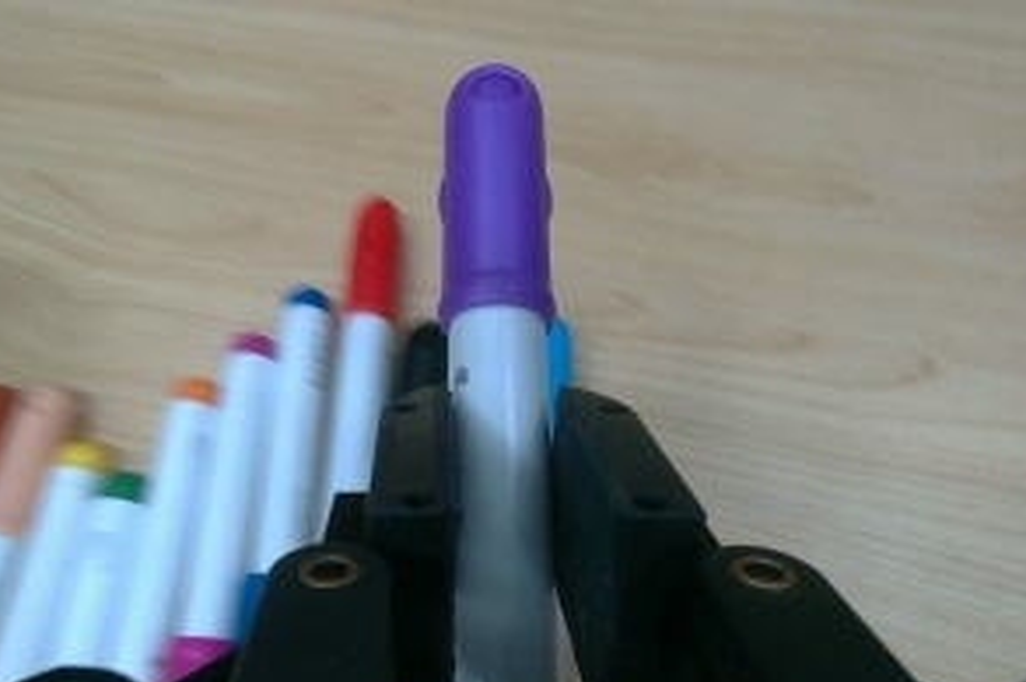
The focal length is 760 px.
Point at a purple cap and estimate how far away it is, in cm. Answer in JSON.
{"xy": [495, 190], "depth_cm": 12.3}
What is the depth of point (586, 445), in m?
0.09
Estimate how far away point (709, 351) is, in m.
0.22
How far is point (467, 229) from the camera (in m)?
0.12
